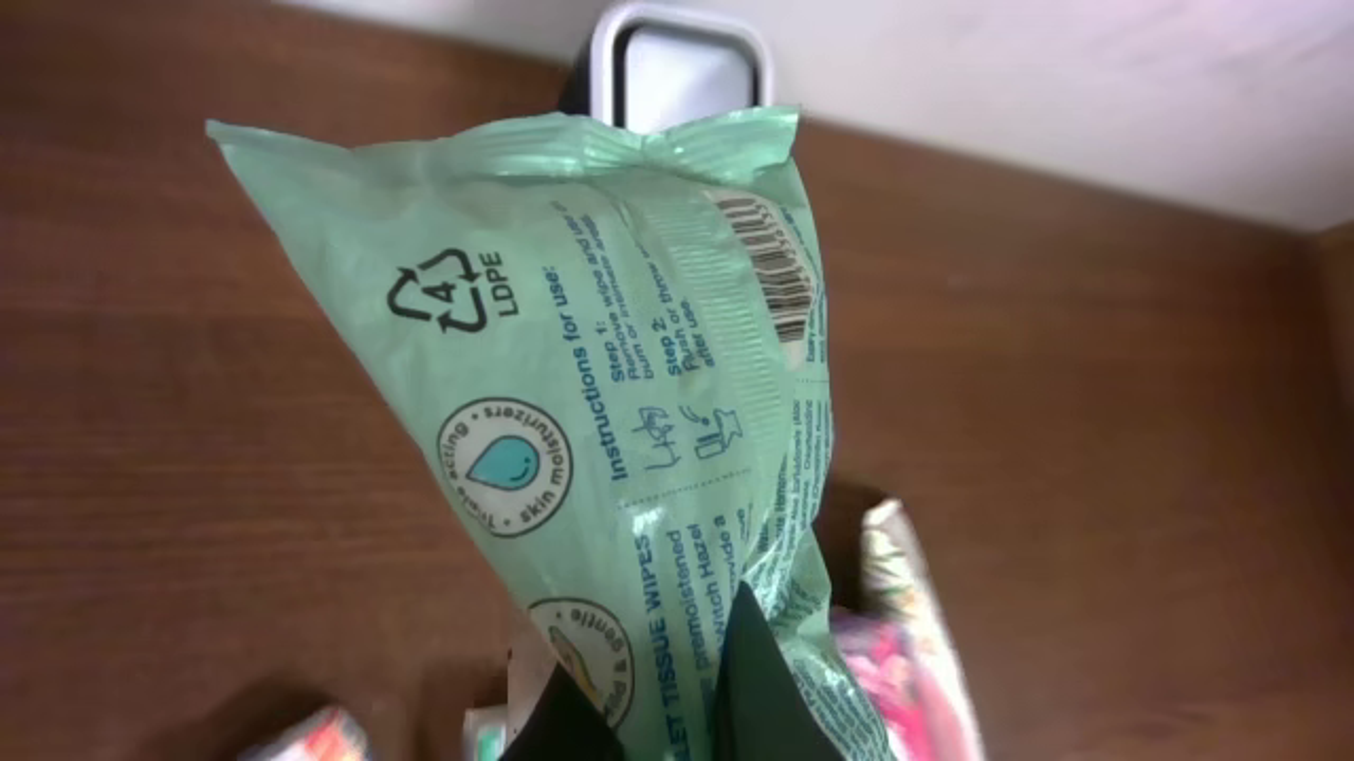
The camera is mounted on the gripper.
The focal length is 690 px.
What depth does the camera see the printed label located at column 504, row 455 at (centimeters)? 7.0 centimetres.
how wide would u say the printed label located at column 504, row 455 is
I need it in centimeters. 1.4 centimetres.
